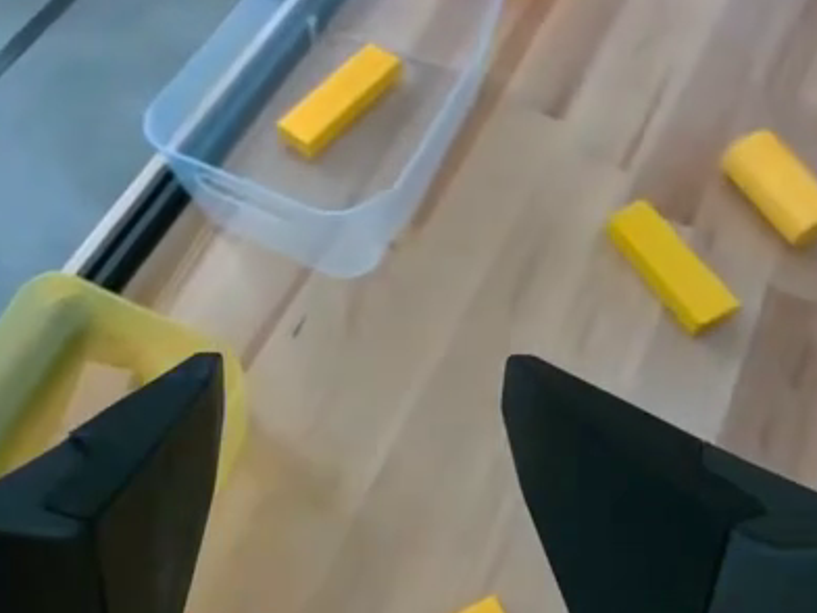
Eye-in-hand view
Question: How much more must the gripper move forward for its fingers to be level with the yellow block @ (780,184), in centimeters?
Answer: 25.4

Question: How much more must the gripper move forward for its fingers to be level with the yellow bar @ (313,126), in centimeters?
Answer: 33.6

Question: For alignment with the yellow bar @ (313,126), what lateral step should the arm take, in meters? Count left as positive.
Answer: 0.012

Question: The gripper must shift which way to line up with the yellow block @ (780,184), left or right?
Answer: right

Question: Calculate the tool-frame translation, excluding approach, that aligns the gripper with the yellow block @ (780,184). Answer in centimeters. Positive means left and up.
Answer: [-23.6, -2.3]

